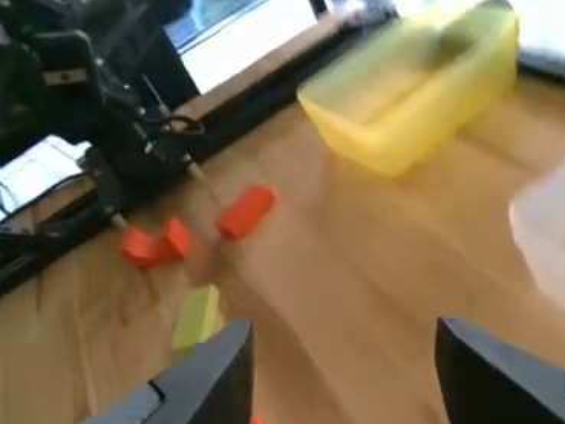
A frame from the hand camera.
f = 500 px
The yellow-green block at (199, 320) — how far ahead of the fingertips along the approach axis, in centimeters? Return JSON.
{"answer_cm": 26.7}
left or right to line up w/ the yellow-green block at (199, 320)? Return JSON.
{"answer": "left"}
